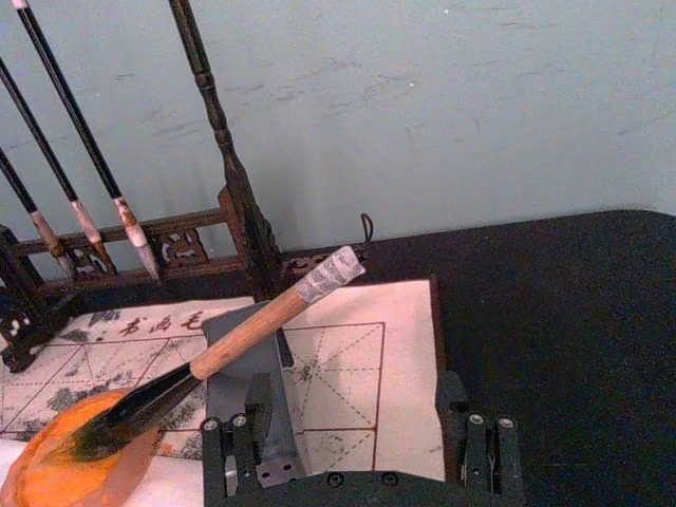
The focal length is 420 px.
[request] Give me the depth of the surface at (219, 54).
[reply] 38.9 cm.
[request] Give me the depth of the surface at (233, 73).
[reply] 39.6 cm.
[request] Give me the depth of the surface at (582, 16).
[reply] 33.6 cm.
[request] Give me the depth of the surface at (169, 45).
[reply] 39.0 cm.
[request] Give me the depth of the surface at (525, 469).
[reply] 21.6 cm.
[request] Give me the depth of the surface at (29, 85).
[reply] 42.8 cm.
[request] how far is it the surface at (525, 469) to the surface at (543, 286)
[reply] 16.0 cm.
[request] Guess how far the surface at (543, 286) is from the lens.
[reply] 33.2 cm.
